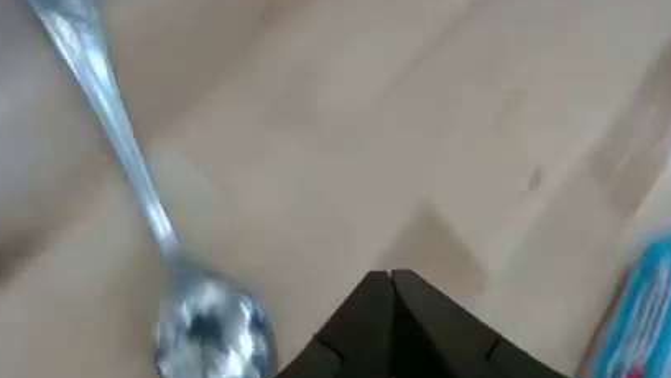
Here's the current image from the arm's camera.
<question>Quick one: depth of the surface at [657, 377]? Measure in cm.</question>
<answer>around 21.9 cm</answer>
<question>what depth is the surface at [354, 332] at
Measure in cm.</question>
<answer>around 7.5 cm</answer>
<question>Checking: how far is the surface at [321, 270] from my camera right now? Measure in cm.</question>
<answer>around 19.8 cm</answer>
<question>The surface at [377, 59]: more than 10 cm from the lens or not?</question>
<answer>yes</answer>
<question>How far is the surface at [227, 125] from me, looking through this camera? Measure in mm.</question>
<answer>around 189 mm</answer>
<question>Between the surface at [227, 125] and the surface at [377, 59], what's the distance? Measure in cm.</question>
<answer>around 6.6 cm</answer>
